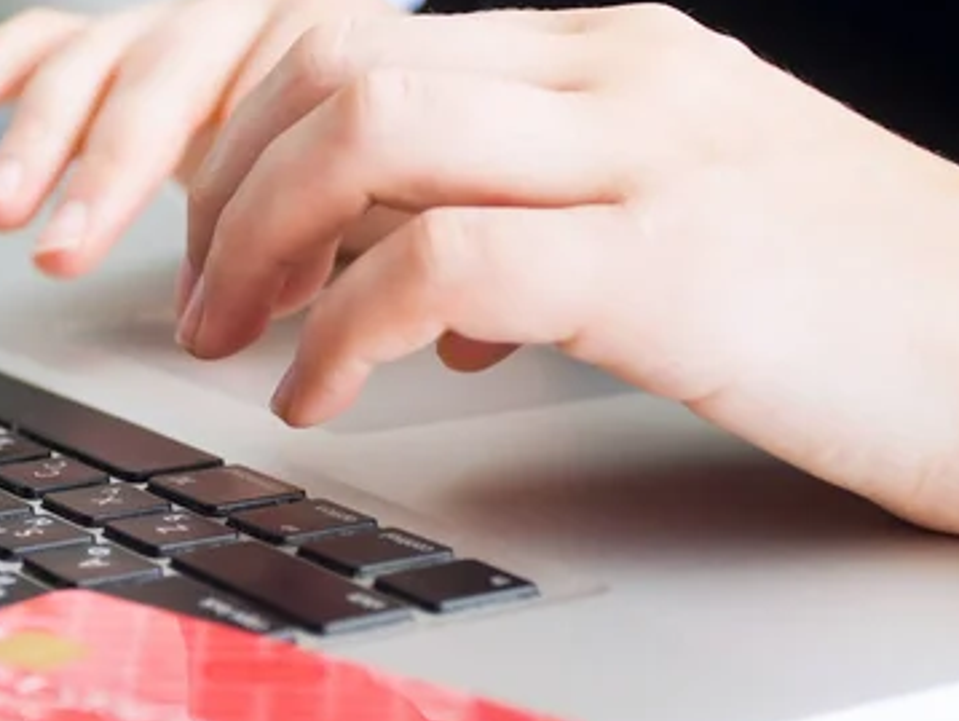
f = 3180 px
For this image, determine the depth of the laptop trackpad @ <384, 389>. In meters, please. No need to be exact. 0.53 m or so.
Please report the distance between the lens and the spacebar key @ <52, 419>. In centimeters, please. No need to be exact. Approximately 51 cm.
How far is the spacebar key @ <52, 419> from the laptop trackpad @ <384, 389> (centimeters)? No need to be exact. Estimated: 6 cm.
